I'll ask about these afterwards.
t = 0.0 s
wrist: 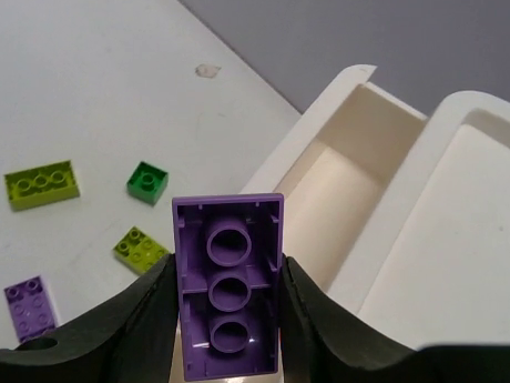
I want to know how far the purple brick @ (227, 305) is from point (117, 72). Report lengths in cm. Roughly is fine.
46cm
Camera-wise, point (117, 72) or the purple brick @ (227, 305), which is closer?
the purple brick @ (227, 305)
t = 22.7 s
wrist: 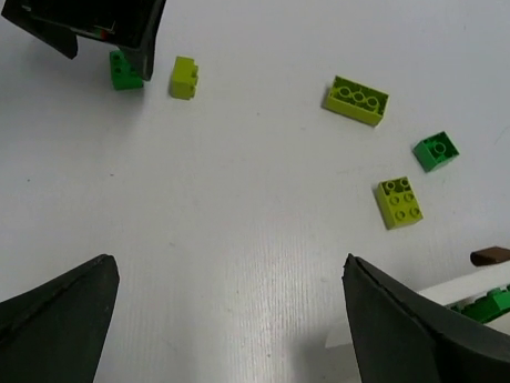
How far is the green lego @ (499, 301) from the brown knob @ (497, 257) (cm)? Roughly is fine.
4cm
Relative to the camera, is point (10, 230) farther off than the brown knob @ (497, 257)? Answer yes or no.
yes
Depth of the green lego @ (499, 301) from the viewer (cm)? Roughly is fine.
28cm
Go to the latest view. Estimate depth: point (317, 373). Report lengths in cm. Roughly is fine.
39cm
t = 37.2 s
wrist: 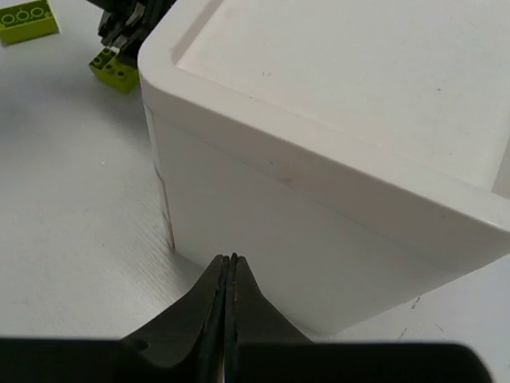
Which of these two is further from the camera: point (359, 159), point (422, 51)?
point (422, 51)
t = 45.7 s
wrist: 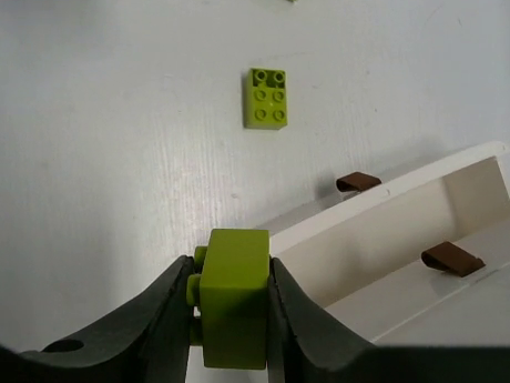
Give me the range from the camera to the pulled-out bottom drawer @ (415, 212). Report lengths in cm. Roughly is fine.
43cm
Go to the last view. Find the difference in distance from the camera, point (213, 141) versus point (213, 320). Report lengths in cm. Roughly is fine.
24cm
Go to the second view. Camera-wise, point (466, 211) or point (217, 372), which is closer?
point (217, 372)
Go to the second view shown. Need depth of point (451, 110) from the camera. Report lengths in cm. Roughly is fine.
52cm
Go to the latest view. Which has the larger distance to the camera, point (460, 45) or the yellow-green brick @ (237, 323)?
point (460, 45)
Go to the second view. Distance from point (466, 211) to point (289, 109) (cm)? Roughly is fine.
22cm
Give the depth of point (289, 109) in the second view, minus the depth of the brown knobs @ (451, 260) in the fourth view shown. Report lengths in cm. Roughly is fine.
21cm
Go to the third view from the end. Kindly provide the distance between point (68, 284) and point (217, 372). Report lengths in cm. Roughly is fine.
30cm
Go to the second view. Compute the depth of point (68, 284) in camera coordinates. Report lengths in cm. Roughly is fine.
11cm
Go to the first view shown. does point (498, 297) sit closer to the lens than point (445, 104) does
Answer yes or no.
yes
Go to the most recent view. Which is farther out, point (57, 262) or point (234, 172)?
point (234, 172)
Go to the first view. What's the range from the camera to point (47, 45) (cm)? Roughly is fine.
53cm
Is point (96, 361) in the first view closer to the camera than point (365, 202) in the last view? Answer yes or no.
yes
